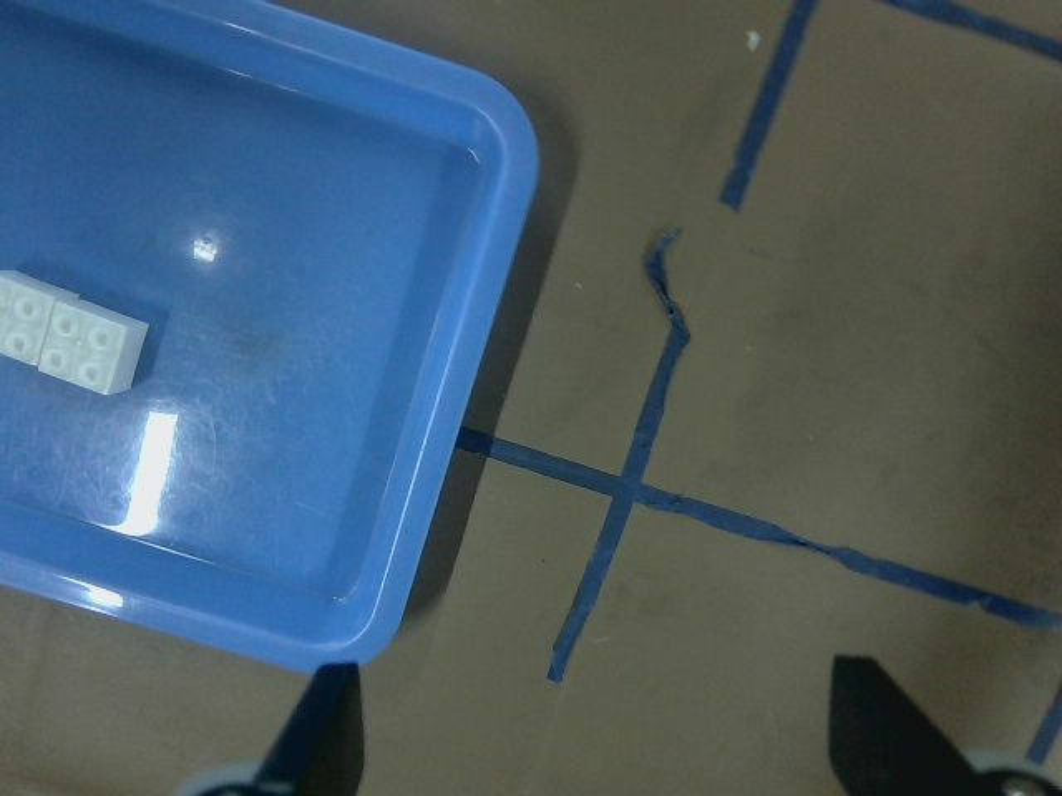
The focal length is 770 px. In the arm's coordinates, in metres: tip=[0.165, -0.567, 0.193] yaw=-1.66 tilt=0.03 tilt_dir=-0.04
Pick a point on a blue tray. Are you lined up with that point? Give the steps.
Blue tray: at (289, 189)
Where the gripper would land: (562, 487)
Offset right in the picture ≈ -0.118 m
Offset up in the picture ≈ 0.136 m
Picture right, in the arm's axes = (cos(yaw), sin(yaw)) = (cos(-1.66), sin(-1.66)) = (-0.089, -0.996)
Picture up, in the arm's axes = (-sin(yaw), cos(yaw)) = (0.996, -0.089)
Move = offset right · picture right + offset up · picture up = -0.118 · (-0.089, -0.996) + 0.136 · (0.996, -0.089) = (0.146, 0.105) m
New position = tip + move = (0.165, -0.567) + (0.146, 0.105) = (0.311, -0.462) m
Length of the move = √(0.146² + 0.105²) = 0.180 m
Lined up (within 0.02 m)? 0.180 ≥ 0.02, so no
